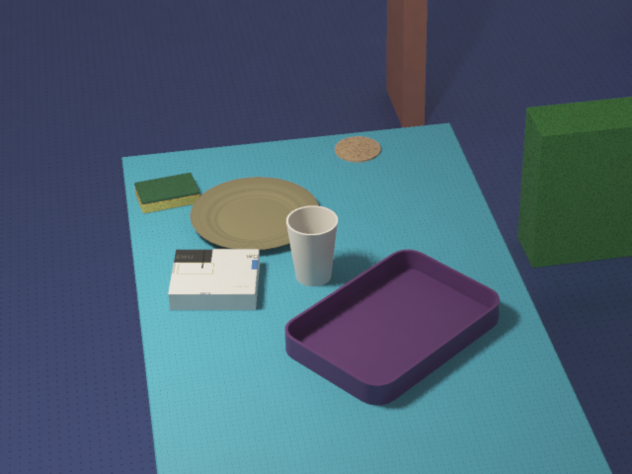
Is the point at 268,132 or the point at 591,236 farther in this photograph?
the point at 268,132

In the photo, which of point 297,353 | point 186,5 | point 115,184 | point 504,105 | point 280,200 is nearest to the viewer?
point 297,353

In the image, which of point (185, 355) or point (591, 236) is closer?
point (185, 355)

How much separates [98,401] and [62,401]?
3.26 inches

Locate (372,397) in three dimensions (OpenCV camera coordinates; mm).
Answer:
(85, 239, 2240)

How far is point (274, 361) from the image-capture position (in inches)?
91.97

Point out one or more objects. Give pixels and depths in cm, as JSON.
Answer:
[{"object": "coaster", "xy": [357, 149], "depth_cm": 283.0}, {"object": "cup", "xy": [312, 243], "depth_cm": 242.8}]

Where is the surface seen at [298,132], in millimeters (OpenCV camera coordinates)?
(-51, -307, 4432)

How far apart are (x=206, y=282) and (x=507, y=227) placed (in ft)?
5.610

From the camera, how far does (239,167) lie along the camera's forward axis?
279.6cm

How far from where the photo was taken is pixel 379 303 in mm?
2445

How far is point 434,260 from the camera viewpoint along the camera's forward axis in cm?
247.8

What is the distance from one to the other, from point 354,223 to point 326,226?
15.6cm

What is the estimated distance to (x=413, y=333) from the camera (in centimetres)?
238.1

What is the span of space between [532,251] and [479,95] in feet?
2.920

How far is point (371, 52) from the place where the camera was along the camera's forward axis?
4.824m

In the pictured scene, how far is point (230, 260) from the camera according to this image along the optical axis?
2.500 metres

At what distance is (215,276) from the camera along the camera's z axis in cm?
246.5
